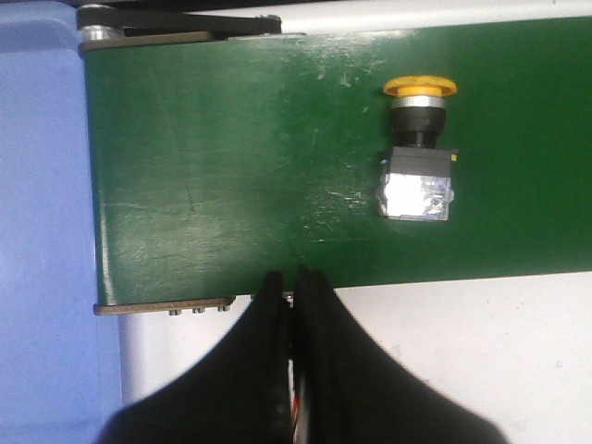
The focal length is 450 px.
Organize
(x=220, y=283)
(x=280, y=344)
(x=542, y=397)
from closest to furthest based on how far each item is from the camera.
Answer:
(x=280, y=344)
(x=220, y=283)
(x=542, y=397)

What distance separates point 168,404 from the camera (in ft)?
0.206

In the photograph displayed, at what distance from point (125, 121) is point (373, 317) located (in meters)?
0.214

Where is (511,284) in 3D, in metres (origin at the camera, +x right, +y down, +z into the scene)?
(0.155, 0.060, 0.332)

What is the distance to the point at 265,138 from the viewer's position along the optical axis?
26.4cm

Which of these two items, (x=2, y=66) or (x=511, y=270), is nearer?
(x=511, y=270)

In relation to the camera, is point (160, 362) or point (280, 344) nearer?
point (280, 344)

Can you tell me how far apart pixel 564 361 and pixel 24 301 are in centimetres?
38.9

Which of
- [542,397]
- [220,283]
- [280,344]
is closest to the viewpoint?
[280,344]

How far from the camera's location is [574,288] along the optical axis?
33.1cm

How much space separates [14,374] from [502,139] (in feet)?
1.180

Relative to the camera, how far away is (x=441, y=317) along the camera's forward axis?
330 millimetres

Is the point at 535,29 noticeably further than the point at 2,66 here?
No

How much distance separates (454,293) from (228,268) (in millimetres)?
171

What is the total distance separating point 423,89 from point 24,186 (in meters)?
0.282

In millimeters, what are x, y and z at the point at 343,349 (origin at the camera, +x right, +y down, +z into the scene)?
(8, 26, 80)

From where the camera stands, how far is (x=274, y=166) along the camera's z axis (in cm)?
26.3

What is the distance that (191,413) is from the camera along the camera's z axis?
6.0 cm

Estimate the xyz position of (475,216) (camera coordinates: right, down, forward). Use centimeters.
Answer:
(10.3, 0.9, 26.2)

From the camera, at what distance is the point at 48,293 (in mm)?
326

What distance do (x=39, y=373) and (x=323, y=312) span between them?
31.1 cm

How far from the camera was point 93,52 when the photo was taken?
26.4 cm

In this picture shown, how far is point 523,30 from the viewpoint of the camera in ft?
0.863
